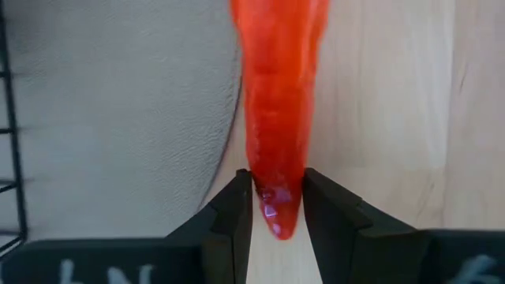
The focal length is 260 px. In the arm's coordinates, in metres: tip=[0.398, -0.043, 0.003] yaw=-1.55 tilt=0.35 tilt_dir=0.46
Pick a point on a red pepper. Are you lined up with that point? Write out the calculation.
Red pepper: at (281, 24)
Spot straight below the gripper: (275, 186)
Gap right in the picture: about 0.002 m
Gap up in the picture: about 0.059 m
Picture right, in the arm's axes = (cos(yaw), sin(yaw)) = (cos(-1.55), sin(-1.55)) = (0.021, -1.000)
Picture up, in the arm's axes = (-sin(yaw), cos(yaw)) = (1.000, 0.021)
Move = gap right * picture right + gap up * picture up = 0.002 * (0.021, -1.000) + 0.059 * (1.000, 0.021) = (0.059, -0.001) m
New position = tip + move = (0.398, -0.043) + (0.059, -0.001) = (0.457, -0.044) m
Distance to move = sqrt(0.059^2 + (-0.001)^2) = 0.059 m
Lined up (within 0.02 m)? 0.059 >= 0.02, so no
